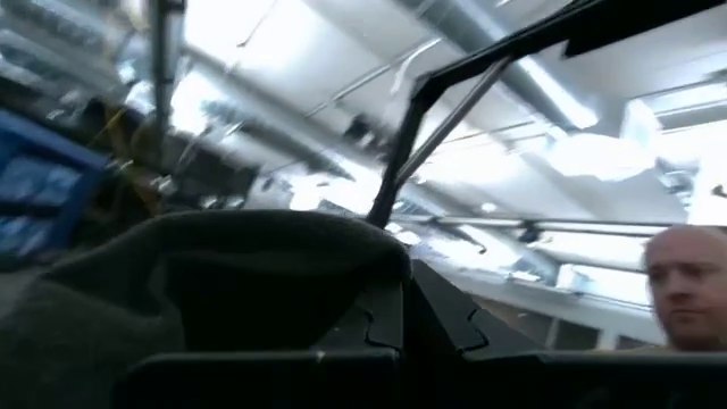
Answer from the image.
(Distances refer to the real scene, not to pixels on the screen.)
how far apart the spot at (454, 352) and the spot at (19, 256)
about 57 inches
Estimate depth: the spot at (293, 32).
about 121 inches
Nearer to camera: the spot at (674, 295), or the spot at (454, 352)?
the spot at (454, 352)
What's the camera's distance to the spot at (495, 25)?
about 70 inches
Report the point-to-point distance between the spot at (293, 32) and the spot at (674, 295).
about 124 inches
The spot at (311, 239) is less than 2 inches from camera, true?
no
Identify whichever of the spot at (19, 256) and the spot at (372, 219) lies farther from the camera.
the spot at (19, 256)
